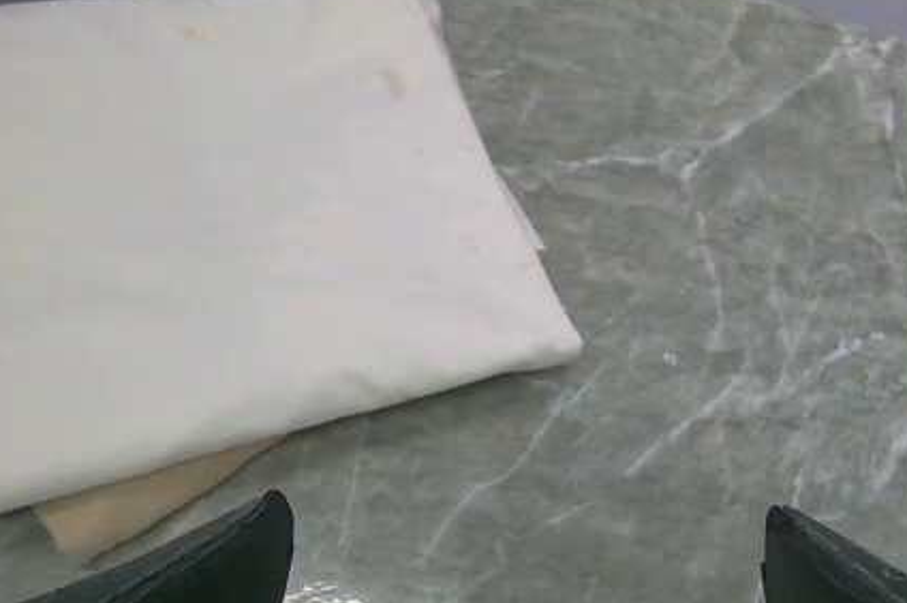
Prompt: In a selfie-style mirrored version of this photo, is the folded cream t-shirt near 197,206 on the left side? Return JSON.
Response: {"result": "no"}

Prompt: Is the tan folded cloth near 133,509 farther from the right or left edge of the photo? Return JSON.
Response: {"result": "right"}

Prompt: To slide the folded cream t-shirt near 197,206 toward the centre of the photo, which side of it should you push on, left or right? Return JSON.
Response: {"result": "left"}

